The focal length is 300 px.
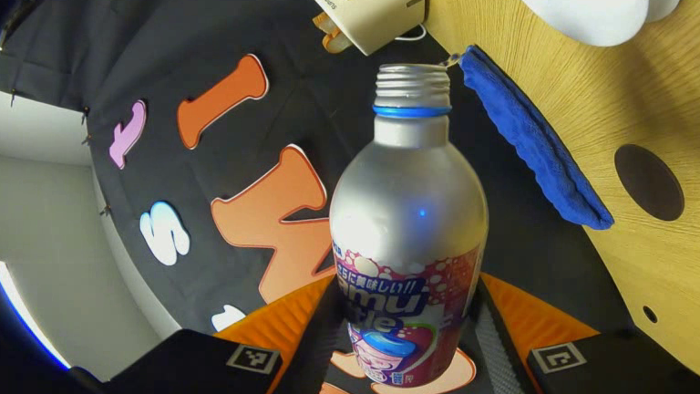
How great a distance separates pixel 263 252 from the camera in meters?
0.585

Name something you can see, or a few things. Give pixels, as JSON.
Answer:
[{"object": "silver water bottle", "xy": [409, 209]}]

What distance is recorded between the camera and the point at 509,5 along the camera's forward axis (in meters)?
0.186

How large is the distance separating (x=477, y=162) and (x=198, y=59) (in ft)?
2.302

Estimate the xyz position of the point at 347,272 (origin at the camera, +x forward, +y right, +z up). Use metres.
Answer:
(0.109, -0.002, -0.033)

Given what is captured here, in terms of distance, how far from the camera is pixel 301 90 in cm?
60.0

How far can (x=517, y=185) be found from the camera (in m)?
0.437

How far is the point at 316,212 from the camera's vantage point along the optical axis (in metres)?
0.544

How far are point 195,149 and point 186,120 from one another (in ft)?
0.292

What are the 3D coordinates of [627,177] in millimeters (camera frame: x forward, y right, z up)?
(181, 258, 9)

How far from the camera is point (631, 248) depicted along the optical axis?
0.840ft

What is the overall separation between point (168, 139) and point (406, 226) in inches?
33.52

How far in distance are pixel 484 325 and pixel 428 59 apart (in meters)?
0.571

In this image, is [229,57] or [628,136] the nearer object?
[628,136]

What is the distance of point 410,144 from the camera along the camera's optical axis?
9.3 centimetres

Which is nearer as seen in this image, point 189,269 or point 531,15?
point 531,15

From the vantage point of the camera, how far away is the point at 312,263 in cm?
54.1

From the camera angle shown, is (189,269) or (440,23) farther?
(189,269)
